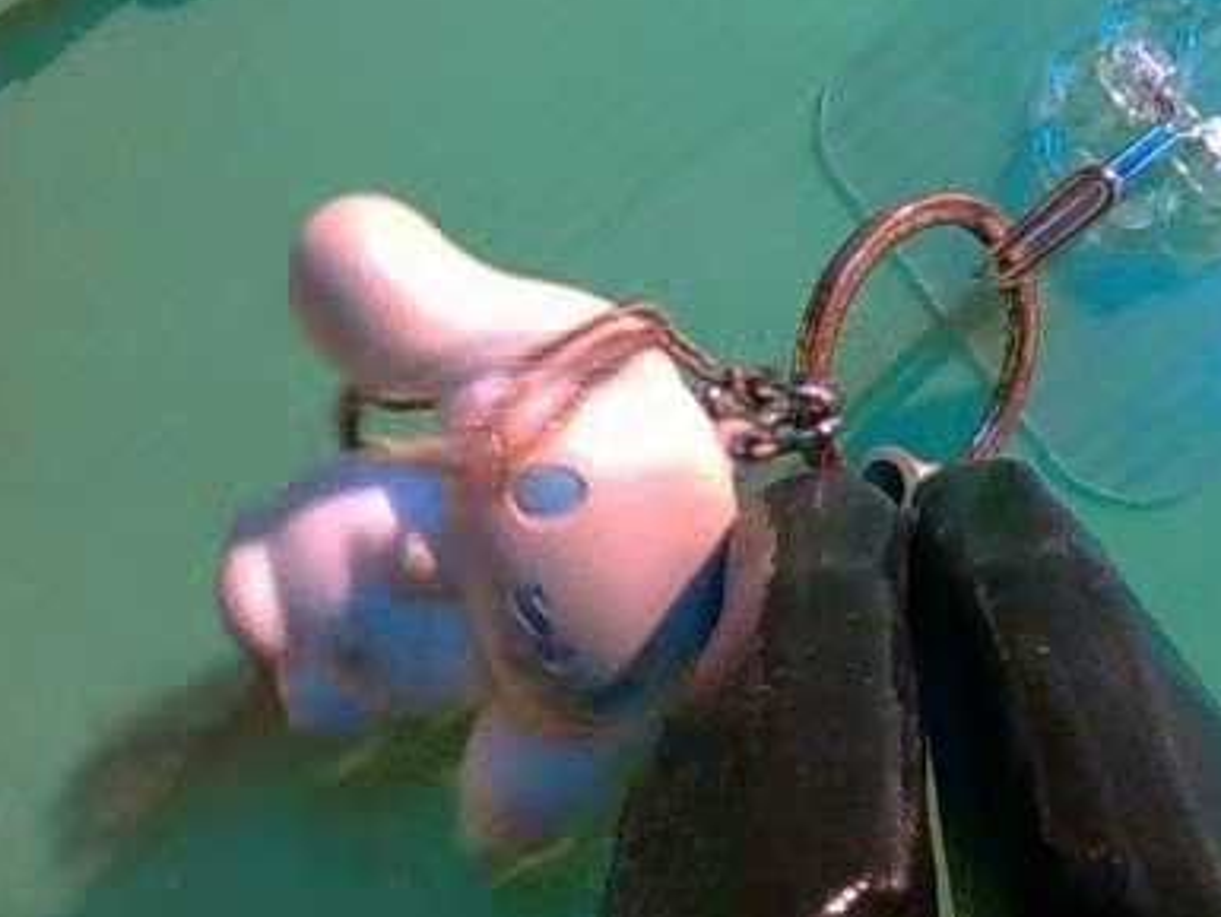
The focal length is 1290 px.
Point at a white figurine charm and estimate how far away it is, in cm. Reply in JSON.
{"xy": [547, 582], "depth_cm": 9.0}
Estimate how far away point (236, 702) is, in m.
0.13
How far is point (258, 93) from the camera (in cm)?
14.6
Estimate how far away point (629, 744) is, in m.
0.10
